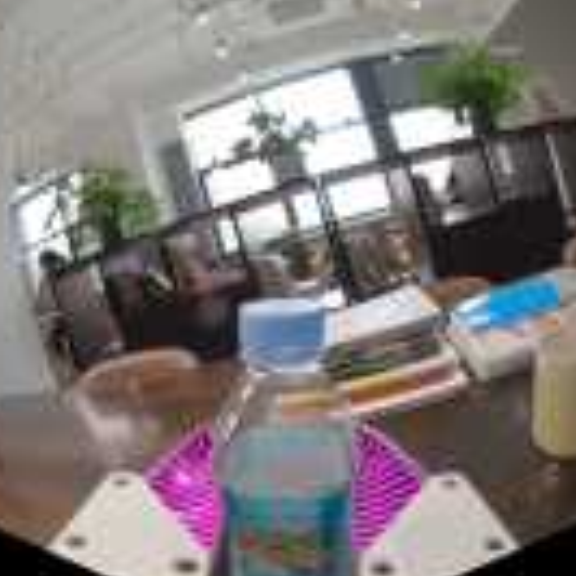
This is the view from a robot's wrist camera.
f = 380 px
The distance between the lens and the spot at [71, 84] is 14.3 ft.
The distance from the camera to the spot at [158, 6] comes out to 11.1 ft.
From the viewpoint of this photo, the spot at [504, 84] is 4.6 ft away.
Comparing the spot at [166, 23] with the spot at [365, 54], the object at greater depth is the spot at [365, 54].
The spot at [158, 6] and the spot at [71, 84] sit about 6.5 ft from each other.
The distance between the lens and the spot at [322, 88] is 18.7 ft.
The camera is separated from the spot at [526, 244] by 4.7 ft.
